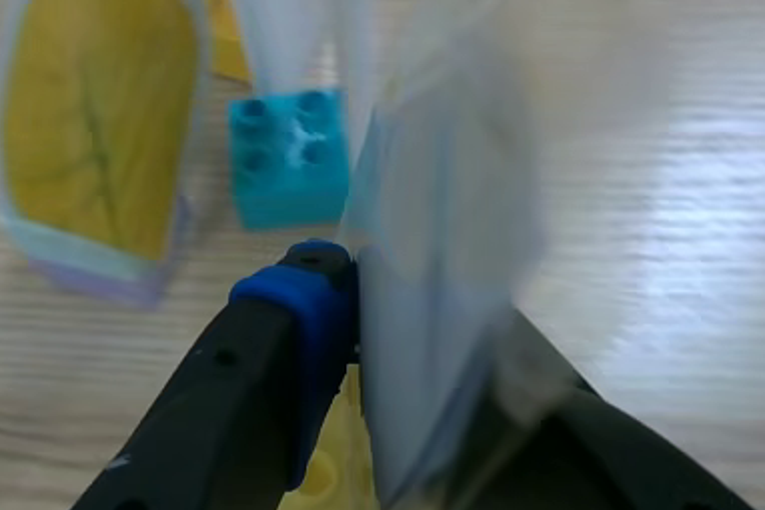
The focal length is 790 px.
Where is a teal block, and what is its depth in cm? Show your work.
Pixel: (289, 155)
Edge pixels: (282, 94), (294, 226)
Size in pixels = √((294 - 282)² + (226 - 94)²) = 133 px
True size ≈ 3.6 cm
Distance = focal length · true size / size in pixels = 790 · 3.6 / 133 = 21.4 cm
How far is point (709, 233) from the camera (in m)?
0.21
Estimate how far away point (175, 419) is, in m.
0.09
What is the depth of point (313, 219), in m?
0.22
